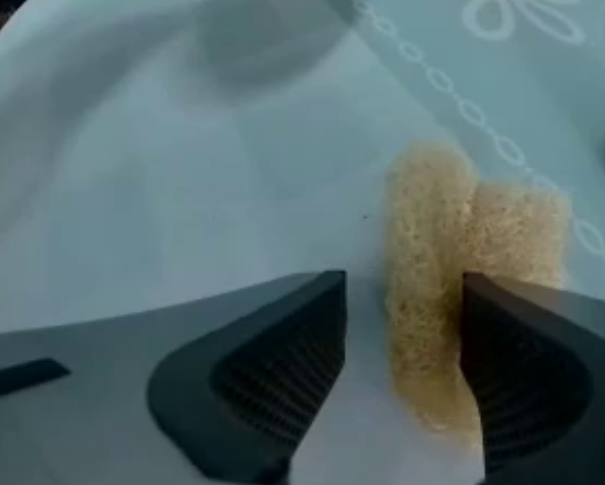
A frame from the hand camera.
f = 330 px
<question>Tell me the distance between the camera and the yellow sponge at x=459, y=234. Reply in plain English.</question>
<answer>The depth is 112 millimetres.</answer>
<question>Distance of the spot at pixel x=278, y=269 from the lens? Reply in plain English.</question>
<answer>Approximately 129 millimetres.</answer>
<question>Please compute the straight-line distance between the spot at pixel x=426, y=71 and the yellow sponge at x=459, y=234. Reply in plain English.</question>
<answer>~97 millimetres</answer>
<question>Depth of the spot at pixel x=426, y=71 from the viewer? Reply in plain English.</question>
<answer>150 millimetres, roughly.</answer>
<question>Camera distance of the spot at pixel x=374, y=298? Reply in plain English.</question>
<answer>122 millimetres from the camera.</answer>
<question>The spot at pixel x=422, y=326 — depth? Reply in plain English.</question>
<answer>Approximately 112 millimetres.</answer>
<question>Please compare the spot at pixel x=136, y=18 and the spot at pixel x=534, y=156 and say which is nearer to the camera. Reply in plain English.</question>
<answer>The spot at pixel x=534, y=156 sits closer.</answer>
